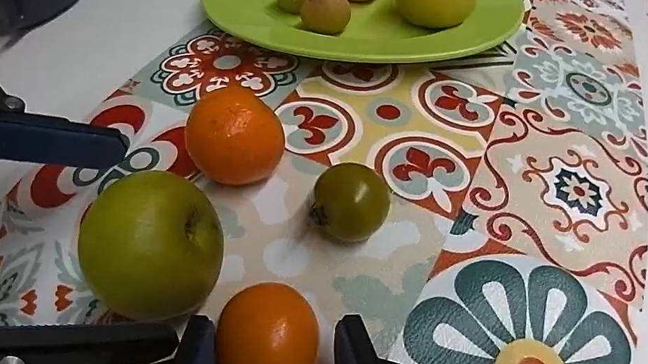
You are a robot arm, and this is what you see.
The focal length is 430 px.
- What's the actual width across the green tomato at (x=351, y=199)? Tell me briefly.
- My estimate is 1.1 inches.
